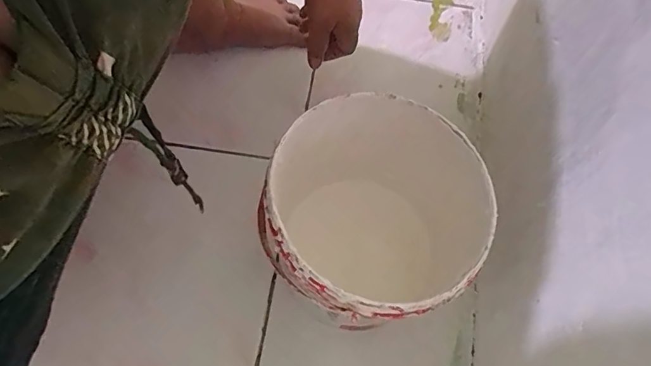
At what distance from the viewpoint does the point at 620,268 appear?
24.6 centimetres

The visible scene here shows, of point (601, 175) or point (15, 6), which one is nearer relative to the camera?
point (15, 6)

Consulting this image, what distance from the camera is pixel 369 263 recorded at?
0.482 m

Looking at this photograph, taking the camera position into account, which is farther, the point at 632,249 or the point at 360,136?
the point at 360,136

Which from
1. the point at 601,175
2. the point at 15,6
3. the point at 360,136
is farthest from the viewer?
the point at 360,136

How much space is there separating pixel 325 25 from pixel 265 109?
0.192m

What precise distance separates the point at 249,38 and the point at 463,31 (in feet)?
0.979

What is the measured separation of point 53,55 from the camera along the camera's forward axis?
190 millimetres

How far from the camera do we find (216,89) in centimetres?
61.1

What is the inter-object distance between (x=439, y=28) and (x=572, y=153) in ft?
1.197

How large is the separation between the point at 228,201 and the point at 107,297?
163 millimetres

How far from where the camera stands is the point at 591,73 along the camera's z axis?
31.3cm

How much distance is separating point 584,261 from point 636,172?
6.8cm

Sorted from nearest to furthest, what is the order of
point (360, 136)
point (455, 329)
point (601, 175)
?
point (601, 175) < point (360, 136) < point (455, 329)

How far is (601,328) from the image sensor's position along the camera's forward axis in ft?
0.817

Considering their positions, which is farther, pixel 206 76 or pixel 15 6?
pixel 206 76

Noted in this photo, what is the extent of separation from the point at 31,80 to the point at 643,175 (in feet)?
1.000

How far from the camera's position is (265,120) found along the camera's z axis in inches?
23.87

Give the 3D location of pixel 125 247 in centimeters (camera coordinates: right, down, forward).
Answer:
(-22.1, 7.2, 48.7)

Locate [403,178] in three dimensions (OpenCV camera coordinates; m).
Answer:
(0.075, -0.005, 0.426)

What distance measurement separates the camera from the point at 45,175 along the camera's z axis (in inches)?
7.87

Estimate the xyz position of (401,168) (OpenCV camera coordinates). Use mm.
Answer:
(72, -14, 419)

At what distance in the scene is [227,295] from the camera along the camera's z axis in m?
0.477
